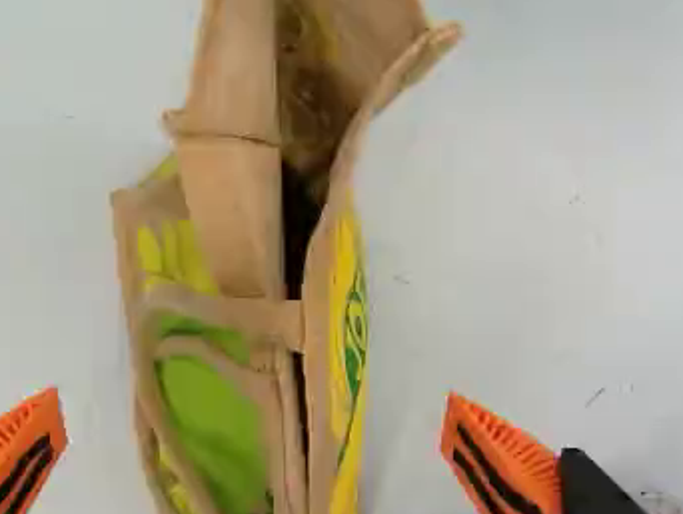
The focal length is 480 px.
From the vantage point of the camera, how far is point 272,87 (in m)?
0.227

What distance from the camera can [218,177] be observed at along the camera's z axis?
0.682ft

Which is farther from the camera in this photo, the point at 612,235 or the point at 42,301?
the point at 612,235

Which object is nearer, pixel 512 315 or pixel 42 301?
pixel 42 301

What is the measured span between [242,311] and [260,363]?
0.034 m

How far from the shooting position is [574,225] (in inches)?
22.84

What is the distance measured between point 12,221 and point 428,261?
0.433 meters

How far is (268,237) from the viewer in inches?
8.63

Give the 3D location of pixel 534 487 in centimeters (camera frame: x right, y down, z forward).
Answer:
(5.1, 6.2, 13.5)

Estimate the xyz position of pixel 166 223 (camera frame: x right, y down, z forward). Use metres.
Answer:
(-0.147, -0.029, 0.388)

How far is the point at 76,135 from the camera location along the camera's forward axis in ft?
1.483

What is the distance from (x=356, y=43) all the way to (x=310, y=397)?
0.161 m

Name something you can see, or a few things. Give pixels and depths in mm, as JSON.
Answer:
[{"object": "bag", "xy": [214, 405], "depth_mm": 361}, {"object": "handle strap", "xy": [230, 315], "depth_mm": 218}, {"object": "floor", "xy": [594, 165], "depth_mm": 586}]

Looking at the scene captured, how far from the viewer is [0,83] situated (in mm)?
435

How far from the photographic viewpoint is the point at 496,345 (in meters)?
0.557

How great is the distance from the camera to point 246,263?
21.4cm

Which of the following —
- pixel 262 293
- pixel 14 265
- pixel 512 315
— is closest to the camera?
pixel 262 293

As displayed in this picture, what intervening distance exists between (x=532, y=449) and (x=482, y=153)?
1.461ft
